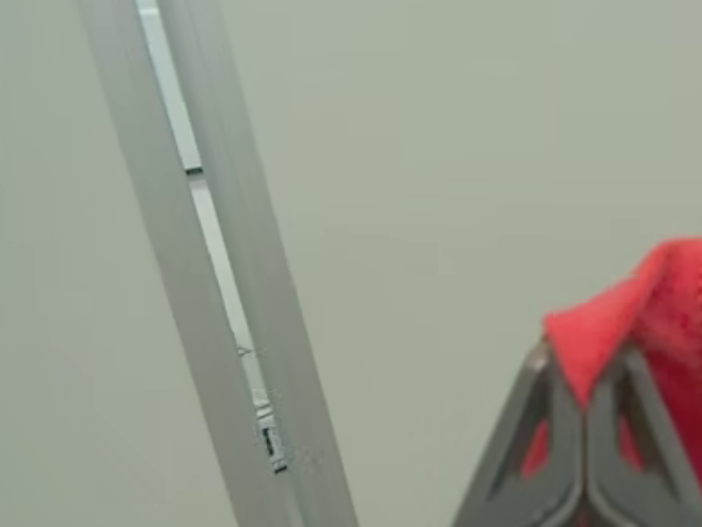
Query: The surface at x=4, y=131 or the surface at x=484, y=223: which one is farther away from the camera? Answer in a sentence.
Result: The surface at x=484, y=223 is further.
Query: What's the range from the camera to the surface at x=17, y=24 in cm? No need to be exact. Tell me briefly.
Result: 56 cm.
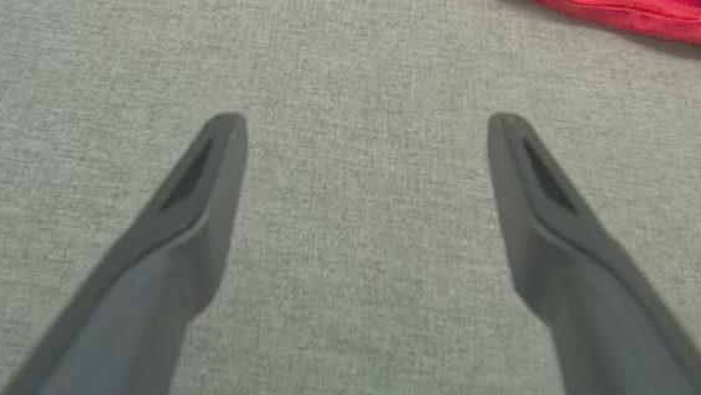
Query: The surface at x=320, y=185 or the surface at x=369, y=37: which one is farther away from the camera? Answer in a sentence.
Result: The surface at x=369, y=37 is further.
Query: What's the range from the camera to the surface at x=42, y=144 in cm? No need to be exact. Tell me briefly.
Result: 17 cm.
